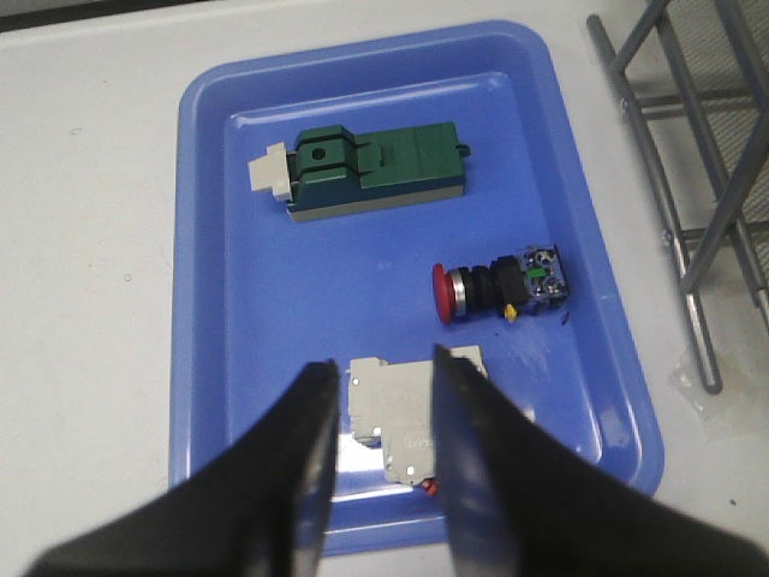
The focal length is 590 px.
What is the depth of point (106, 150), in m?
0.46
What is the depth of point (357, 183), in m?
0.38
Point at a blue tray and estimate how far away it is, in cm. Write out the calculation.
Position in the image: (276, 295)
Edge pixels: (175, 249), (607, 257)
Size in the image = sqrt((607 - 175)^2 + (257 - 249)^2) = 432 px
Physical size: about 26.7 cm
Distance = focal length * physical size / size in the image = 590 * 26.7 / 432 = 36.5 cm
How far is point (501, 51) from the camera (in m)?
0.42
